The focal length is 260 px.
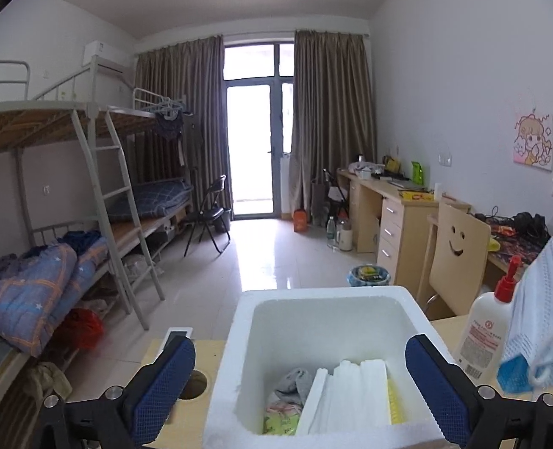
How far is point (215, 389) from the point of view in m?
0.14

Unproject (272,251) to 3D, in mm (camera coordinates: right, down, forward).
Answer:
(-39, 279, 2662)

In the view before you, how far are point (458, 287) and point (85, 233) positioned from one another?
2.13 m

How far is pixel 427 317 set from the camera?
1151mm

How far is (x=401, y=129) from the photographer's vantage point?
8.239 ft

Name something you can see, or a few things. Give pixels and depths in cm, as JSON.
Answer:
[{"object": "tabletop", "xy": [194, 384], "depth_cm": 31.1}, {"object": "white pump bottle", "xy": [488, 340], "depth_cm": 22.6}, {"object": "green-printed packet", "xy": [281, 422], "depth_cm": 20.2}]

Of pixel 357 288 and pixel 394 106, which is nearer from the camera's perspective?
pixel 357 288

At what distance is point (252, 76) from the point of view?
3.26 meters

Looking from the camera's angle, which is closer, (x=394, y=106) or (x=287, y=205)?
(x=394, y=106)

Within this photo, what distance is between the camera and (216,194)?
2.94 m

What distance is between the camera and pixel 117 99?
2773 mm

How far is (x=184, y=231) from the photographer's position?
327.9 cm

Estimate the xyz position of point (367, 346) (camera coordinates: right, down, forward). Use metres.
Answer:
(0.098, 0.131, 0.248)

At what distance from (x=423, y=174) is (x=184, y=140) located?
2683mm

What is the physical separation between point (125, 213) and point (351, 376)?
2.87 m

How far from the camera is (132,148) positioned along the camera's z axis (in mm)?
3305

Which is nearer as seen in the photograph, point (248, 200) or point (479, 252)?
point (479, 252)

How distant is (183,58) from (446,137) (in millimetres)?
3377
